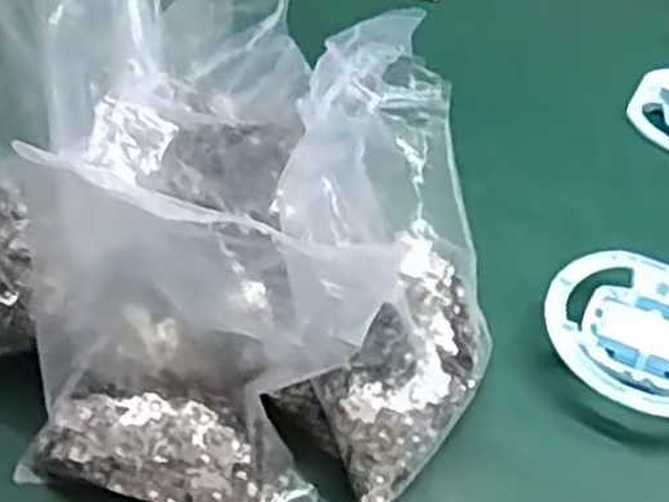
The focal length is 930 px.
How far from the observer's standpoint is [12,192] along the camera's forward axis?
41.4 centimetres

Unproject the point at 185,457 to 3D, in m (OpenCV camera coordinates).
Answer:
(-0.064, 0.089, 0.408)

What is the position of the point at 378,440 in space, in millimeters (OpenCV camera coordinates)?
(19, 79, 394)

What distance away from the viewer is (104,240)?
41.5 cm

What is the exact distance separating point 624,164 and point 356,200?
51.9cm

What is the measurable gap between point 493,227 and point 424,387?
0.579 feet

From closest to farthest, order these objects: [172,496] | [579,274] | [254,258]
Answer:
[254,258] < [172,496] < [579,274]

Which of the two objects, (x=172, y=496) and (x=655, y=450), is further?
(x=655, y=450)

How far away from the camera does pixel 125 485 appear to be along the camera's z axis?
0.40 meters

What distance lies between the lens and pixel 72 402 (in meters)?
0.41

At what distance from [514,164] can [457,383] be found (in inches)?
10.63

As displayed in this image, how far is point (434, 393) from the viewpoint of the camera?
405 mm

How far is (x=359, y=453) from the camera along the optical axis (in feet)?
1.31

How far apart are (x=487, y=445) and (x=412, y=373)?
2.51 inches

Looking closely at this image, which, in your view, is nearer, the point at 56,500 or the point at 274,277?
the point at 274,277

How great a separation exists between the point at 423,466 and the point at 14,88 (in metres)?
0.24

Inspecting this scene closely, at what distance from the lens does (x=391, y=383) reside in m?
0.41

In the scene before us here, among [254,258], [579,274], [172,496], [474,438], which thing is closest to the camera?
[254,258]

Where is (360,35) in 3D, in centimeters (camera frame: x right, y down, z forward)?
(1.1, -9.0, 38.8)

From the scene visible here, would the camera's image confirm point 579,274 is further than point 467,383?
Yes

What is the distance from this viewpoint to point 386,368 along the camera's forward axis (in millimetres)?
405

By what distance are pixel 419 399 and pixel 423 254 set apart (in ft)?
0.23

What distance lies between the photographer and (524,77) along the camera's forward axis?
0.92 m
